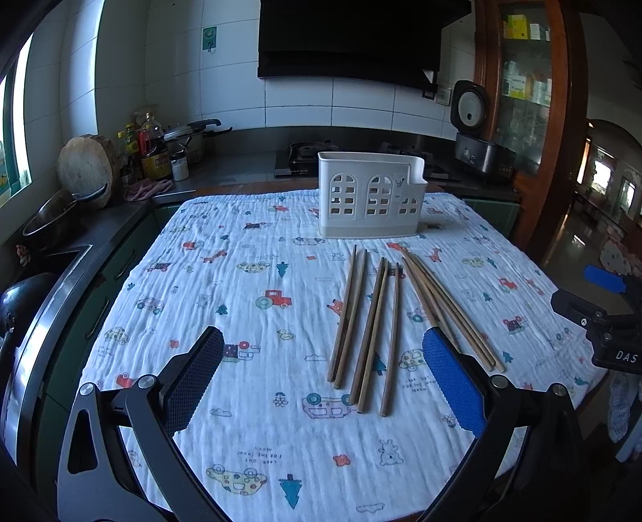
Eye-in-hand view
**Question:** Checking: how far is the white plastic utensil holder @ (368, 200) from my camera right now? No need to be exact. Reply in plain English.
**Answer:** The z-distance from the camera to the white plastic utensil holder @ (368, 200) is 16 inches.

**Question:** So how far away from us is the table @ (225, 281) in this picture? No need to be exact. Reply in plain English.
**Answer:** In this image, the depth of the table @ (225, 281) is roughly 13 inches.

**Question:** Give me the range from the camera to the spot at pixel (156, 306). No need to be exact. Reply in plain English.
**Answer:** By my estimate, the spot at pixel (156, 306) is 11 inches from the camera.

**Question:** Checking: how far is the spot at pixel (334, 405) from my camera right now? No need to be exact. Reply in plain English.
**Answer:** The distance from the camera to the spot at pixel (334, 405) comes out to 8 inches.

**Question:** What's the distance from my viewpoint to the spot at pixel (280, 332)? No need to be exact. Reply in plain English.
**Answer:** Seen from the camera, the spot at pixel (280, 332) lies at a depth of 11 inches.

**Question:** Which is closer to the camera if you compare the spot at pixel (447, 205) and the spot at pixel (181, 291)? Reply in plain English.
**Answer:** Between the spot at pixel (447, 205) and the spot at pixel (181, 291), the one closer to the camera is the spot at pixel (181, 291).

